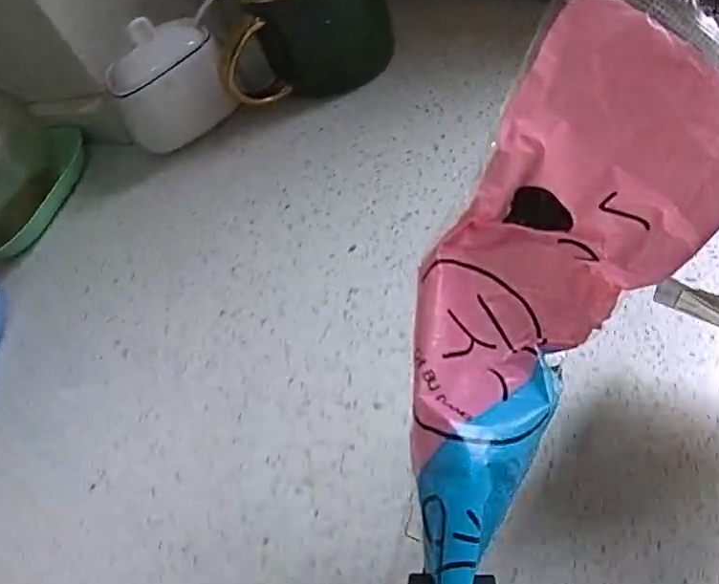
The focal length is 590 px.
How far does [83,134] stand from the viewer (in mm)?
420

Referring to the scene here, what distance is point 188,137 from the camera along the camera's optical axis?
1.199 ft

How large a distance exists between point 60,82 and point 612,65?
42.1 centimetres

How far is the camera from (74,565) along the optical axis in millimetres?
244

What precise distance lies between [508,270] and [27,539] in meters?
0.287

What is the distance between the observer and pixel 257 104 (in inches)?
14.00

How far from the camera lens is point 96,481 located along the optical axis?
0.866 ft

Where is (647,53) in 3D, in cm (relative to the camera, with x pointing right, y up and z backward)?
(4.7, 4.5, -8.9)

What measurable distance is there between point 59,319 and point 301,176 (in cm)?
17.0

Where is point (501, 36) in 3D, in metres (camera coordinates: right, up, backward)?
(0.086, 0.176, -0.361)

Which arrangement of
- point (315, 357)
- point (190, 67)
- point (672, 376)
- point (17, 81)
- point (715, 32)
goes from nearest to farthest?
point (715, 32), point (672, 376), point (315, 357), point (190, 67), point (17, 81)

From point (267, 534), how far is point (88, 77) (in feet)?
1.112

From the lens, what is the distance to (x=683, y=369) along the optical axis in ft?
0.702

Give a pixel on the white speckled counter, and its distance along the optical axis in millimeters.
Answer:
(172, 408), 272 millimeters

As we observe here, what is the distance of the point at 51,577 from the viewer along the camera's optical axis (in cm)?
24.4

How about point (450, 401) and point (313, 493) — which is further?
point (313, 493)

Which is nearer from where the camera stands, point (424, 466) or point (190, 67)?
point (424, 466)

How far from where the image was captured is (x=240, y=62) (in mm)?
344
